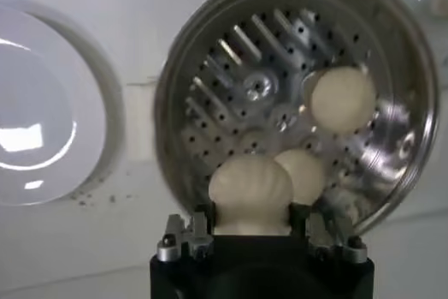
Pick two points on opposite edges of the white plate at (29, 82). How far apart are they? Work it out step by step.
Real size ~ 31.1 cm
Opposite edges: (34, 18), (34, 203)
Size in the image = 203 - 18 = 185 px
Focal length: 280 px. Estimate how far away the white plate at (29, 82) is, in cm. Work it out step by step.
Depth = focal length * real size / size in the image = 280 * 31.1 / 185 = 47.1 cm
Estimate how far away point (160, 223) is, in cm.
53.5
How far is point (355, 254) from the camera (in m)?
0.146
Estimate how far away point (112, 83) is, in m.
0.458
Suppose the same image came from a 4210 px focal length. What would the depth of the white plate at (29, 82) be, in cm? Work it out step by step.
Depth = focal length * real size / size in the image = 4210 * 31.1 / 185 = 707.7 cm
